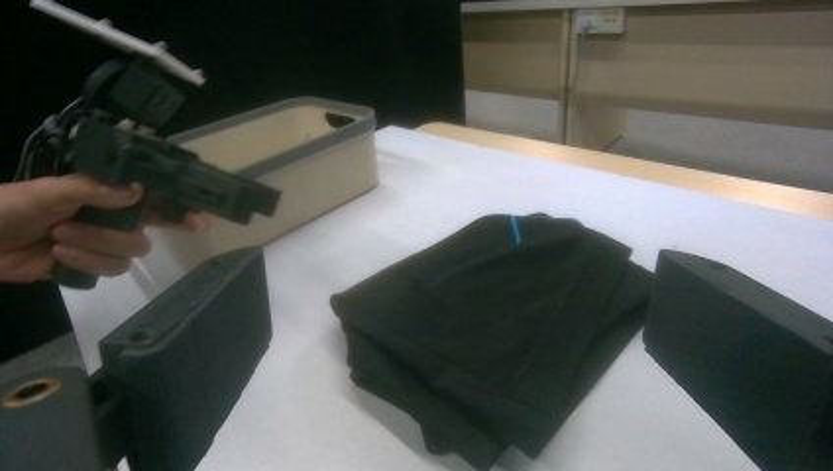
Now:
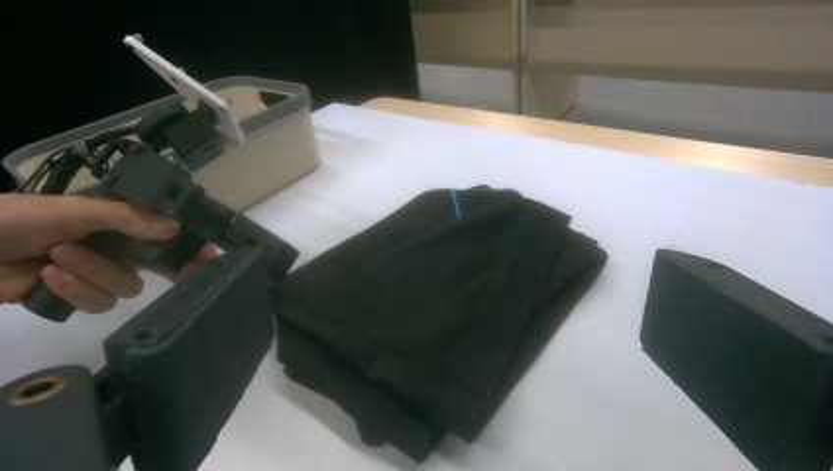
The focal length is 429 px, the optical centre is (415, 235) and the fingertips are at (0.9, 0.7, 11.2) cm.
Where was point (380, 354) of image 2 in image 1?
[446, 366]
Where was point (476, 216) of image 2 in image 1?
[536, 243]
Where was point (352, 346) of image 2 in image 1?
[420, 357]
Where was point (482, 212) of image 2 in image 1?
[542, 239]
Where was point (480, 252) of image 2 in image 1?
[541, 277]
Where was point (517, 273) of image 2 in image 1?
[578, 300]
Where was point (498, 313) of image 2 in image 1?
[559, 336]
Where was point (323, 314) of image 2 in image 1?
[391, 325]
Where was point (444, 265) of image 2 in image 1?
[506, 287]
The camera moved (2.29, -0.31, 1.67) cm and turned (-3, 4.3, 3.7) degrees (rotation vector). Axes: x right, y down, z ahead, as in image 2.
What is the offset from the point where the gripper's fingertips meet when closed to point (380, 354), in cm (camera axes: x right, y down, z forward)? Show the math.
Match in image 1: (446, 366)
Lens distortion: small
Corrected for the turn = (446, 366) rotated by (3, -4.3, -3.7) degrees = (421, 340)
Shift in x = 421 - 380 = 41 px
Pixels from centre = 421 - 415 = 6 px
Depth = (focal length * move right - pixels from centre * move ahead) / shift = (429 * 2.29 - 6 * 1.67) / 41 = (982.41 - 10.02) / 41 = 972.39 / 41 = 23.7 cm
Right of the camera = (x - centre x) * depth / focal length = (380 - 415) * 23.7 / 429 = -1.9 cm
Down from the camera = (y - centre y) * depth / focal length = (354 - 235) * 23.7 / 429 = 6.6 cm
From the fingertips = (right, down, depth) - fingertips = (-1.9, 6.6, 23.7) - (0.9, 0.7, 11.2) = (-2.8, 5.9, 12.5) cm
If I closed now, would that point be between the fingertips? no
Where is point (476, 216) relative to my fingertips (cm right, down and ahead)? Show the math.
Match in image 1: (536, 243)
Lens distortion: small
Corrected for the turn = (536, 243) rotated by (3, -4.3, -3.7) degrees = (502, 214)
Shift in x = 502 - 476 = 26 px
Pixels from centre = 502 - 415 = 87 px
Depth = (focal length * move right - pixels from centre * move ahead) / shift = (429 * 2.29 - 87 * 1.67) / 26 = (982.41 - 145.29) / 26 = 837.12 / 26 = 32.2 cm
Right of the camera = (x - centre x) * depth / focal length = (476 - 415) * 32.2 / 429 = 4.6 cm
Down from the camera = (y - centre y) * depth / focal length = (216 - 235) * 32.2 / 429 = -1.4 cm
From the fingertips = (right, down, depth) - fingertips = (4.6, -1.4, 32.2) - (0.9, 0.7, 11.2) = (3.7, -2.1, 21.0) cm
If I closed now, would that point be between the fingertips? no
